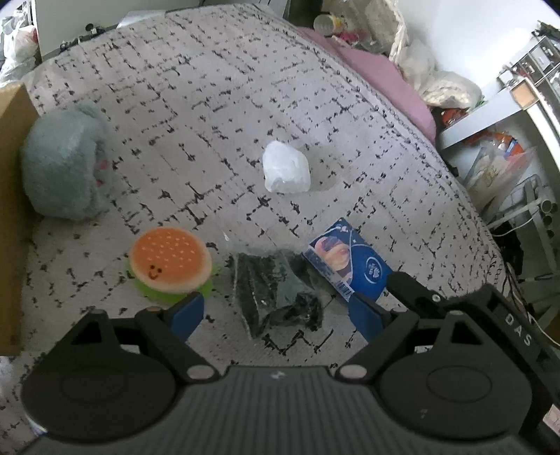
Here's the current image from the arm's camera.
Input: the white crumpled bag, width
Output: 4.2 cm
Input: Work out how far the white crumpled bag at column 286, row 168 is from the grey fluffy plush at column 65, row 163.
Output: 17.4 cm
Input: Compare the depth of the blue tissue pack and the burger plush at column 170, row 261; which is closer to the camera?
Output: the burger plush
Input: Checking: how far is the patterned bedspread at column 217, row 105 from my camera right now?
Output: 25.6 cm
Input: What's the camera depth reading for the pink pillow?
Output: 40.6 cm
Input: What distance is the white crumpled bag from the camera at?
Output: 21.9 cm
